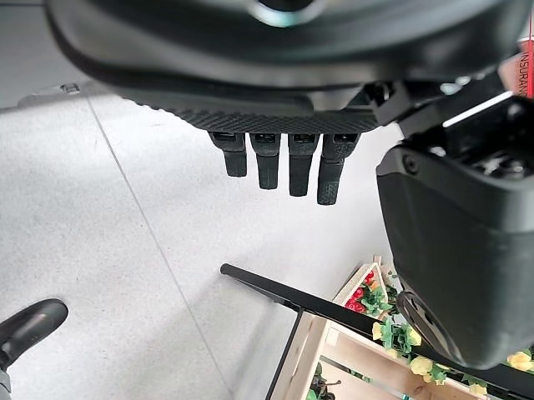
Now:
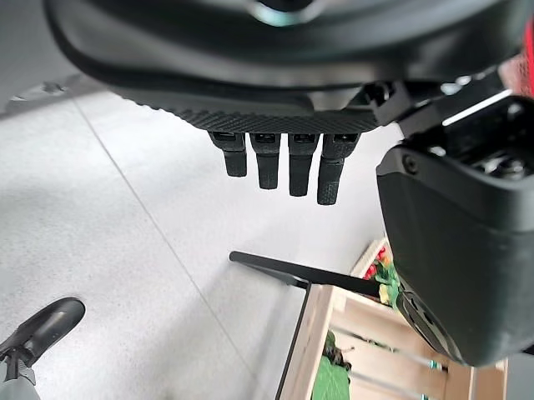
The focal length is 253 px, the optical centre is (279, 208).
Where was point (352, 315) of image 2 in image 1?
[342, 349]
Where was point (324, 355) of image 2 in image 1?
[311, 388]
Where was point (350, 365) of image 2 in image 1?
[333, 396]
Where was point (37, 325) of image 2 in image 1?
[17, 326]
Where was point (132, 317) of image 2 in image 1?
[115, 325]
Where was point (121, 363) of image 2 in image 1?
[97, 372]
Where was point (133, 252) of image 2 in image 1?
[125, 258]
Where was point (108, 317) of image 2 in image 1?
[91, 323]
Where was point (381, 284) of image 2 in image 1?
[374, 322]
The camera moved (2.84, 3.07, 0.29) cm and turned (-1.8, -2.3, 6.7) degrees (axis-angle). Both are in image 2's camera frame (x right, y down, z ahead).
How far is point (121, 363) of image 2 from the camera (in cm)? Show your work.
In image 1: (97, 372)
Lens distortion: small
Without the rotation = (97, 372) rotated by (1.8, 2.3, -6.7) degrees = (134, 375)
Parallax in x = 134 - 121 = 13 px
Pixels from centre = 134 - 279 = -145 px
Depth = (focal length × move right - pixels from centre × move ahead) / parallax = (253 × 2.84 - (-145) × 0.29) / 13 = (718.52 - (-42.05)) / 13 = 760.57 / 13 = 58.5 cm
